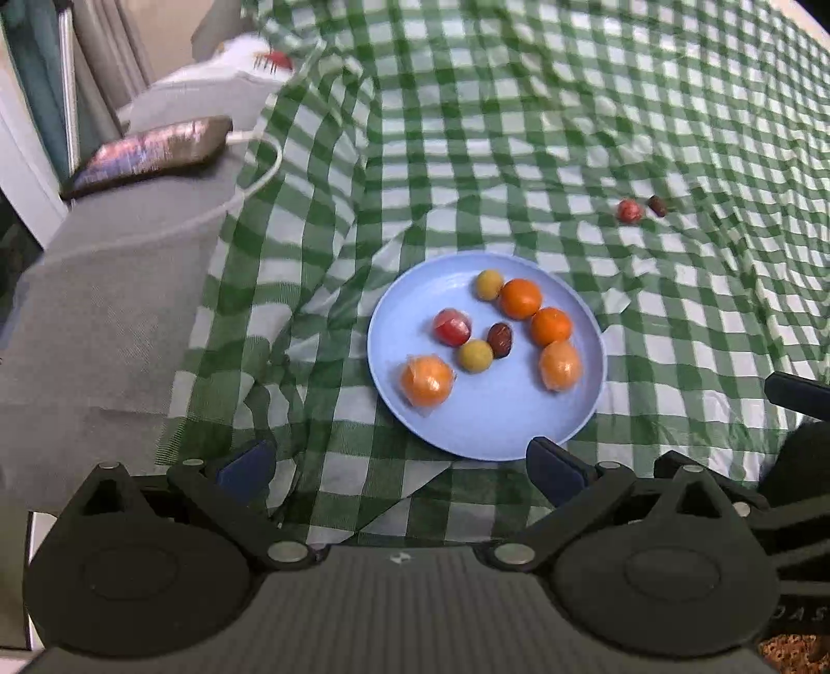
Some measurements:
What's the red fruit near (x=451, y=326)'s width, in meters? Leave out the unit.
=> 0.032
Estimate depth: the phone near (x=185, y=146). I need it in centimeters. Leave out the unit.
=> 23.9
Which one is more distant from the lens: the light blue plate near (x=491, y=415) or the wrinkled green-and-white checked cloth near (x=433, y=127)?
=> wrinkled green-and-white checked cloth
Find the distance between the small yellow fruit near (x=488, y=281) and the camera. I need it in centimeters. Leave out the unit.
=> 34.1
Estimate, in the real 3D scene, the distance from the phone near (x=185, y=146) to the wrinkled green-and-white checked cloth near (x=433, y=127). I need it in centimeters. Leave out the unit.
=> 39.0
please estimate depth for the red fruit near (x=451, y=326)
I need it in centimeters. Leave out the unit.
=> 31.0
